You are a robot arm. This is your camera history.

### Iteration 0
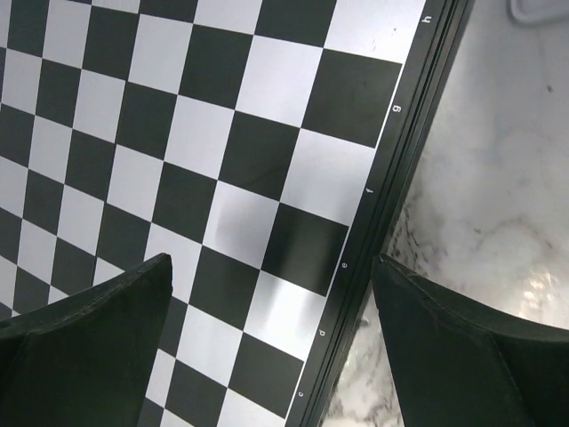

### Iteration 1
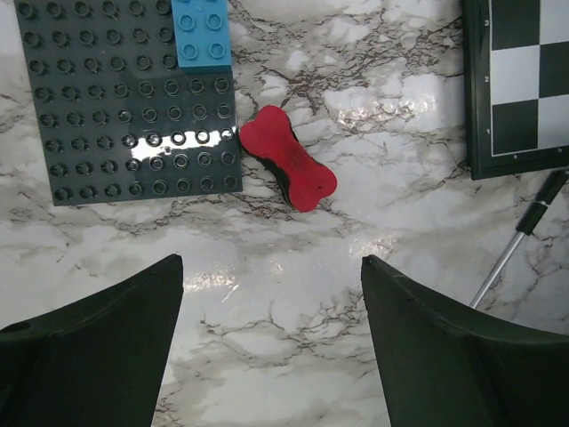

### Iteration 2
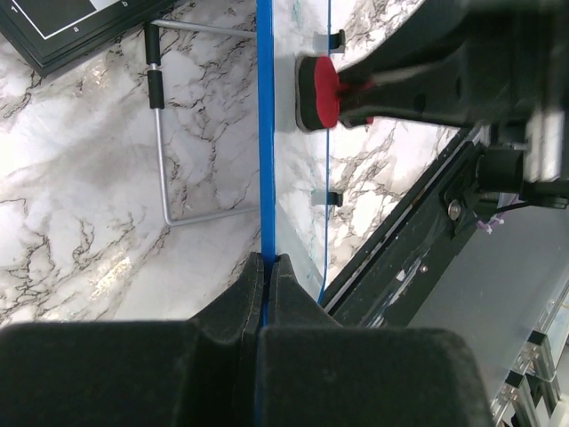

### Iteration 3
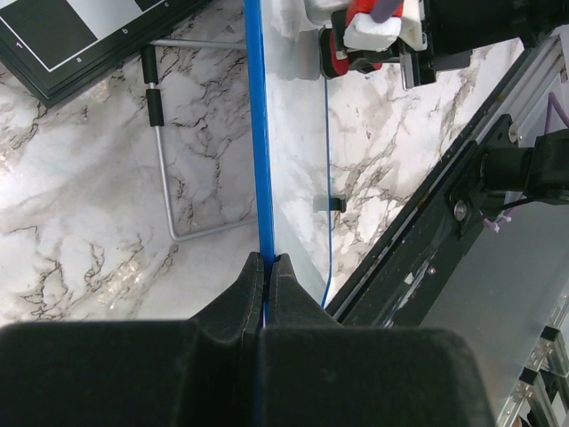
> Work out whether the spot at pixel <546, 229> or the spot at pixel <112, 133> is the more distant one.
The spot at pixel <546, 229>.
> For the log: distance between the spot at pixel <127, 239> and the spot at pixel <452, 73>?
Approx. 44.6 centimeters.
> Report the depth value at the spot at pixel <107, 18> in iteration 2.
Approx. 21.6 centimeters.
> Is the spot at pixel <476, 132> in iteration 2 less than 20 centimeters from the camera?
No.
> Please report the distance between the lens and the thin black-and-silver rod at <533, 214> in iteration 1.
Approx. 27.6 centimeters.
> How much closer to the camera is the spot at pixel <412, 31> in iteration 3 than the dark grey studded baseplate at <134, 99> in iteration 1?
4.5 centimeters.
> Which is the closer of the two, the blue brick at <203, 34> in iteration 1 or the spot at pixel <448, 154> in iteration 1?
The blue brick at <203, 34> in iteration 1.
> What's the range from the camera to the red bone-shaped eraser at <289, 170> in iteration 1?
Approx. 23.8 centimeters.
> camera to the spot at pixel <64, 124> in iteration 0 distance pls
Approx. 21.9 centimeters.
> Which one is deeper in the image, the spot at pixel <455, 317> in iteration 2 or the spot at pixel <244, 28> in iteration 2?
The spot at pixel <455, 317> in iteration 2.
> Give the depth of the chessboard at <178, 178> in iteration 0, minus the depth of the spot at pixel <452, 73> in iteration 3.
-26.4 centimeters.
